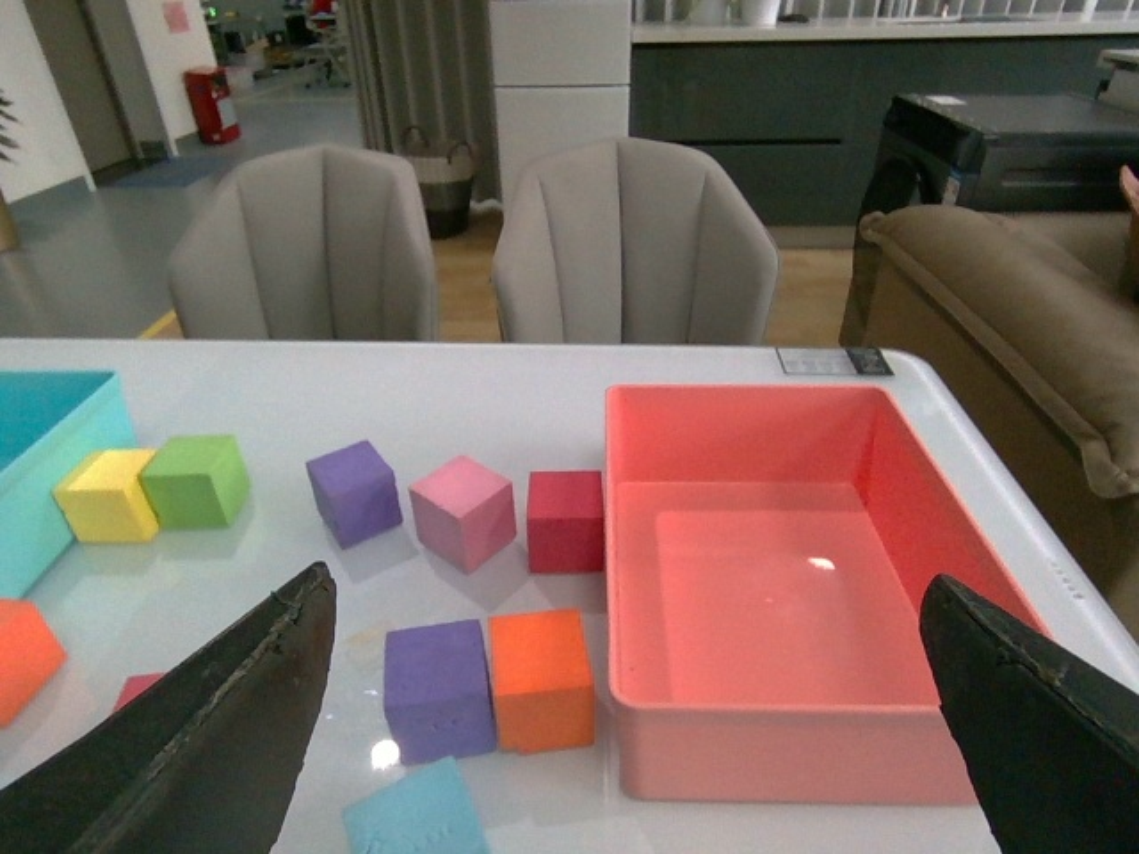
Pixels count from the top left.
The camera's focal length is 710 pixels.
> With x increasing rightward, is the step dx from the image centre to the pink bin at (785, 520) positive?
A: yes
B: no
A
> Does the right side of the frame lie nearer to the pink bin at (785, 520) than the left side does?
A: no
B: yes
B
